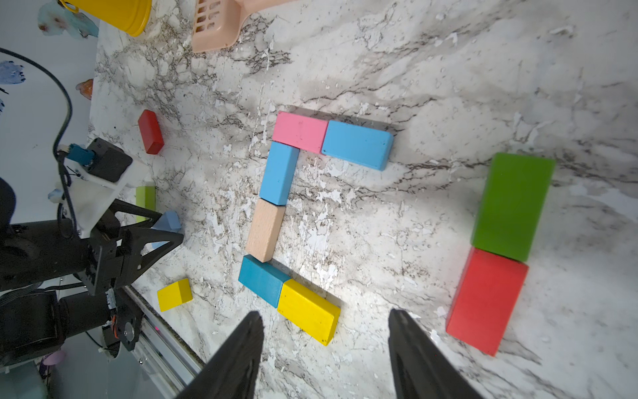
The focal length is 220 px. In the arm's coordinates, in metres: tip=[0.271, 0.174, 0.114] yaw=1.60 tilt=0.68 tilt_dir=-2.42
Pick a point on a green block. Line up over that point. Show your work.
Green block: at (511, 207)
Going straight down, the gripper lands at: (380, 266)
Gap right in the image ≈ 0.085 m
Gap up in the image ≈ 0.049 m
Image right, in the arm's axes = (cos(yaw), sin(yaw)) = (cos(1.60), sin(1.60)) = (-0.029, 1.000)
Image up, in the arm's axes = (-sin(yaw), cos(yaw)) = (-1.000, -0.029)
Move = gap right · image right + gap up · image up = 0.085 · (-0.029, 1.000) + 0.049 · (-1.000, -0.029) = (-0.051, 0.084) m
New position = tip + move = (0.271, 0.174) + (-0.051, 0.084) = (0.220, 0.258) m
Length of the move = √((-0.051)² + 0.084²) = 0.098 m
Lined up before moving (within 0.02 m)? 0.098 ≥ 0.02, so no
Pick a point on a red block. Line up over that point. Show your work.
Red block: at (487, 301)
Going straight down, the gripper lands at: (380, 266)
Gap right in the image ≈ 0.073 m
Gap up in the image ≈ -0.009 m
Image right, in the arm's axes = (cos(yaw), sin(yaw)) = (cos(1.60), sin(1.60)) = (-0.029, 1.000)
Image up, in the arm's axes = (-sin(yaw), cos(yaw)) = (-1.000, -0.029)
Move = gap right · image right + gap up · image up = 0.073 · (-0.029, 1.000) + (-0.009) · (-1.000, -0.029) = (0.007, 0.073) m
New position = tip + move = (0.271, 0.174) + (0.007, 0.073) = (0.278, 0.247) m
Length of the move = √(0.007² + 0.073²) = 0.073 m
Lined up before moving (within 0.02 m)? 0.073 ≥ 0.02, so no
